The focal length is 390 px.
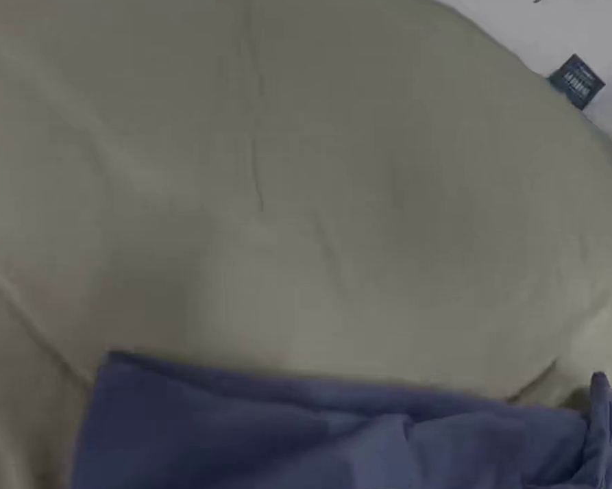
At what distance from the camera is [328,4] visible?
0.456 metres

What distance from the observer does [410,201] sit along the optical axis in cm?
28.3

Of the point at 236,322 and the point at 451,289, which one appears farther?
the point at 451,289

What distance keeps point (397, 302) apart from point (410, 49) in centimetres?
40.4

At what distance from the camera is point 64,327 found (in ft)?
0.486

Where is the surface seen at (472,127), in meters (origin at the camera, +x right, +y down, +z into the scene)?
(0.185, -0.144, 0.418)

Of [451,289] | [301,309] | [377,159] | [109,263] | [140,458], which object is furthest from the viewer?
[377,159]

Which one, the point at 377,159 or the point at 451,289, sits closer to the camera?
the point at 451,289

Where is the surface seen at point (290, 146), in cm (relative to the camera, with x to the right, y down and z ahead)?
(-1.2, -6.7, 26.2)

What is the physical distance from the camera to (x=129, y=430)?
0.133 metres

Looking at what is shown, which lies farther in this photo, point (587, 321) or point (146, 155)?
point (587, 321)

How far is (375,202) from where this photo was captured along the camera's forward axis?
0.869 ft

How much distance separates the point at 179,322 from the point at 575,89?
4.440 feet

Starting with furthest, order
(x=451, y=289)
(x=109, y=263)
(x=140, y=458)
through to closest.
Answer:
(x=451, y=289) → (x=109, y=263) → (x=140, y=458)

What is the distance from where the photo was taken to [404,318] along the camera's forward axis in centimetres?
22.0

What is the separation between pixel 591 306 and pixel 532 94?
546mm

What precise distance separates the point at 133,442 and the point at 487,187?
0.356 meters

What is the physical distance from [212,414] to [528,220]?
1.167 feet

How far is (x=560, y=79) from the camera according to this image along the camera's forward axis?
99.7 centimetres

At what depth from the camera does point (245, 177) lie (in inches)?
9.06

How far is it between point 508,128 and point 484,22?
672 millimetres

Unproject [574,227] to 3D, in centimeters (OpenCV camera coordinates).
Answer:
(33.7, -3.8, 41.8)

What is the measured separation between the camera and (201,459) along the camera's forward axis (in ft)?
0.442
